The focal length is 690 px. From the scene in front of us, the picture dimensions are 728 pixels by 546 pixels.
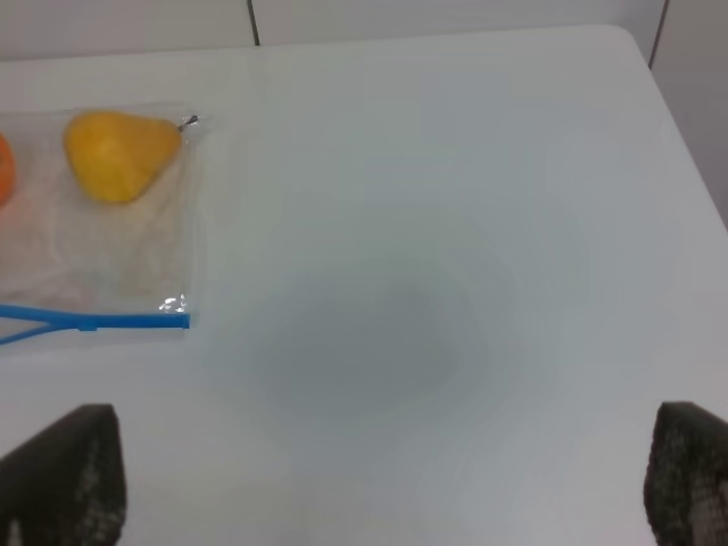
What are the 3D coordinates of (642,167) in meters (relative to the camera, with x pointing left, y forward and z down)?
(-0.214, 0.542, -0.082)

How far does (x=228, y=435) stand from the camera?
416 mm

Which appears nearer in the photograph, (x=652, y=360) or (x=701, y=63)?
(x=652, y=360)

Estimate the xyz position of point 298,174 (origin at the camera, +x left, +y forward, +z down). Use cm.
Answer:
(5.4, 55.7, -8.0)

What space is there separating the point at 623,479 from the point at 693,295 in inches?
5.75

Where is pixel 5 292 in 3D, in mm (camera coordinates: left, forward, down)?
(253, 491, 13)

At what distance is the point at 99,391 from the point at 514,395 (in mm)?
259

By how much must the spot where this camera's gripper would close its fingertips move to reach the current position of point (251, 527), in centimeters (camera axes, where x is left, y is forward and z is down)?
(6.5, 25.9, 10.8)

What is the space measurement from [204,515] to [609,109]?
0.451m

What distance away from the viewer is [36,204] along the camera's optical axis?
0.546 m

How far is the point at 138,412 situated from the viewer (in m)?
0.432

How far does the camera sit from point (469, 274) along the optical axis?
48.5 centimetres

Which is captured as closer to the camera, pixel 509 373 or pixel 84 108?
pixel 509 373

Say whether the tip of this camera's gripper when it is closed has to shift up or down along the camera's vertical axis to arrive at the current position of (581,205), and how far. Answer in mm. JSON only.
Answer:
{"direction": "up", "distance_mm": 81}

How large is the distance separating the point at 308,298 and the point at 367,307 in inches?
1.65

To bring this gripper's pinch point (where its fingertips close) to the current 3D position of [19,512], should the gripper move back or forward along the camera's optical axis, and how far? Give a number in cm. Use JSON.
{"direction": "back", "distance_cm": 3.1}

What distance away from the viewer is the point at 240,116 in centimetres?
61.0

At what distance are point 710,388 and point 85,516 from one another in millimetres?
393

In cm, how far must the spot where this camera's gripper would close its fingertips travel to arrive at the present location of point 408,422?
30.1

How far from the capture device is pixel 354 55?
0.665 meters

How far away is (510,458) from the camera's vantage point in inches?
15.54

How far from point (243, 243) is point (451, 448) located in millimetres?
216

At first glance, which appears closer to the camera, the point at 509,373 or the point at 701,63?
the point at 509,373

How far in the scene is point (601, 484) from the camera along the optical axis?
14.96 inches

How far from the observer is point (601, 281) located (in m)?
0.472
